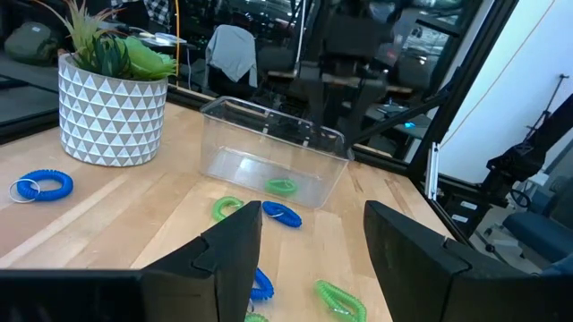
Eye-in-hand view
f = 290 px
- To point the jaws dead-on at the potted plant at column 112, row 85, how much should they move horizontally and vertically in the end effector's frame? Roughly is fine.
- 23 cm left / 3 cm up
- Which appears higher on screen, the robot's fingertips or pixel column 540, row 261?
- the robot's fingertips
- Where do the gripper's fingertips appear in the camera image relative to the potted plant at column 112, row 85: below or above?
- below
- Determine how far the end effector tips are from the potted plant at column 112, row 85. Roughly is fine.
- 35 cm
